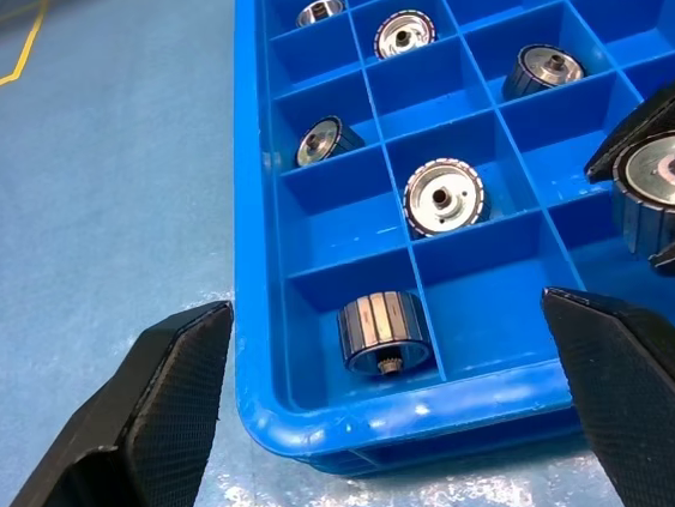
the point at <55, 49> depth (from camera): 42 cm
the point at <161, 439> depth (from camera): 7 cm
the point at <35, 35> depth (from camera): 44 cm
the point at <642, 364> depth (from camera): 7 cm
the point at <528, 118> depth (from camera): 20 cm
